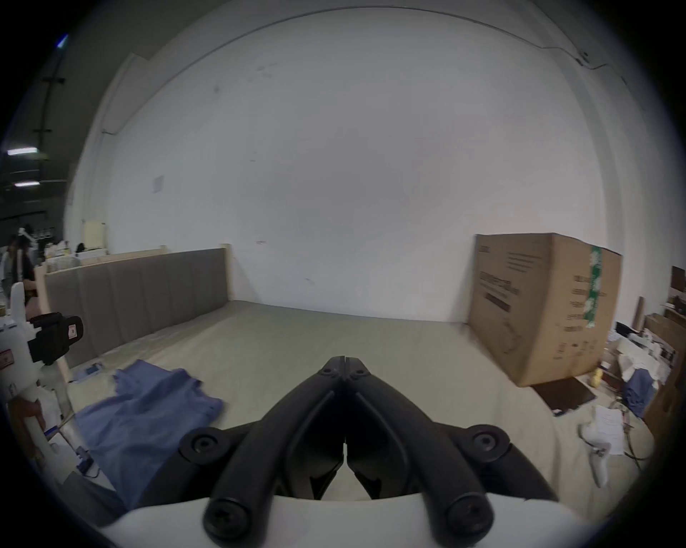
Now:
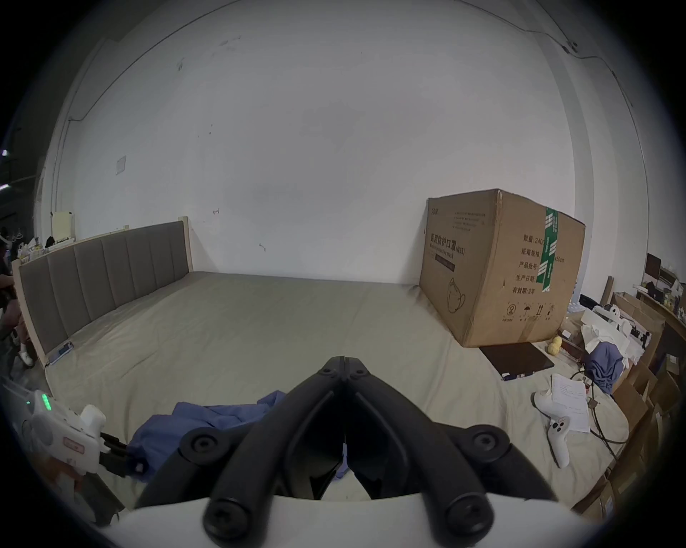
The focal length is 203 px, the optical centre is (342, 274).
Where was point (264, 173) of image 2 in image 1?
[313, 206]
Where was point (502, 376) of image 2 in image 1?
[554, 412]
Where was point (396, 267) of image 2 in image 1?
[445, 305]
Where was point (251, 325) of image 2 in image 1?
[308, 368]
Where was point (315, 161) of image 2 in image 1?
[366, 197]
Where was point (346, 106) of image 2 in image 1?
[394, 140]
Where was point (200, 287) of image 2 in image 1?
[243, 319]
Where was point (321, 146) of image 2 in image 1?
[372, 181]
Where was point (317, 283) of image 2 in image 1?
[367, 321]
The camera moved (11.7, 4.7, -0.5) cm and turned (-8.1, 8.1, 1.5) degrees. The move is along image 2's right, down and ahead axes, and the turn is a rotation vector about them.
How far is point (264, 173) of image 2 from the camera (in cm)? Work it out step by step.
Same point in image 1: (313, 206)
Lens distortion: too large to triangulate
Depth by eye ≈ 100.9 cm
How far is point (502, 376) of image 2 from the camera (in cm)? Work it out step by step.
Same point in image 1: (554, 412)
Lens distortion: too large to triangulate
Depth by eye ≈ 40.4 cm
